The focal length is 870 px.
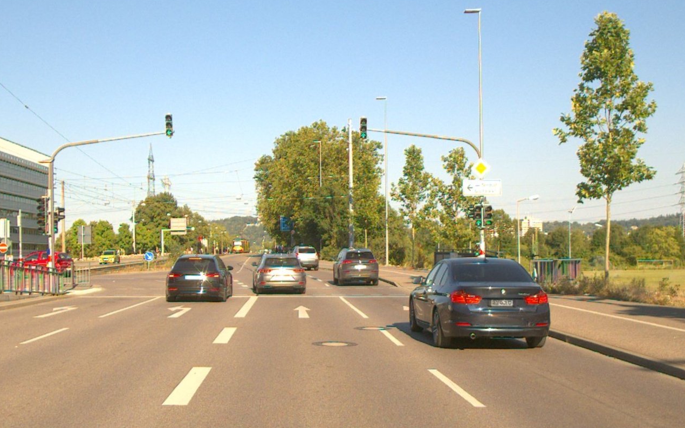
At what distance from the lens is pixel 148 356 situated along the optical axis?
12.9 meters

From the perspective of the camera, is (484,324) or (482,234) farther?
(482,234)

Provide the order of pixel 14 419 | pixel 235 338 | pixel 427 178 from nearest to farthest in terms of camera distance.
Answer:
pixel 14 419, pixel 235 338, pixel 427 178

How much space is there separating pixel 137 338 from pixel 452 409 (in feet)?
27.5

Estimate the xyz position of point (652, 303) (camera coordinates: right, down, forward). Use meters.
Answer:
(7.76, 2.14, 21.88)

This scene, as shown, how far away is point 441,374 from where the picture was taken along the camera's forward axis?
10.9 metres

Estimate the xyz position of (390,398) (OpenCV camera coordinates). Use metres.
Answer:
(0.51, 1.87, 9.23)

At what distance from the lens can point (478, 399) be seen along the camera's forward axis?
9143mm

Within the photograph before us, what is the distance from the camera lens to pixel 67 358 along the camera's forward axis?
41.2 feet

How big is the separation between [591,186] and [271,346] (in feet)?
56.6

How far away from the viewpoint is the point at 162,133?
34.5 m

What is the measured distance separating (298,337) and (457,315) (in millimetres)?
3587

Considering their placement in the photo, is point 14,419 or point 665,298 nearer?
point 14,419

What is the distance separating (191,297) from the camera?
86.4 ft

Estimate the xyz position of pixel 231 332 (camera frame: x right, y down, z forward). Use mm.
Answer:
(-2149, 2173, 16712)

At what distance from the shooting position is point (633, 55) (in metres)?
29.2

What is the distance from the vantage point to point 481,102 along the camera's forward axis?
41.8m

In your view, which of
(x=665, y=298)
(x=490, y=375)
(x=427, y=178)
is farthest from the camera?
(x=427, y=178)

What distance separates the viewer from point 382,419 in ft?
26.6

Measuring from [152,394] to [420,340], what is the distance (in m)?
7.26

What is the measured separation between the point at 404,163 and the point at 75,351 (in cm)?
5096

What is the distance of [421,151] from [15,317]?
45350 mm

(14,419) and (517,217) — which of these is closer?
(14,419)
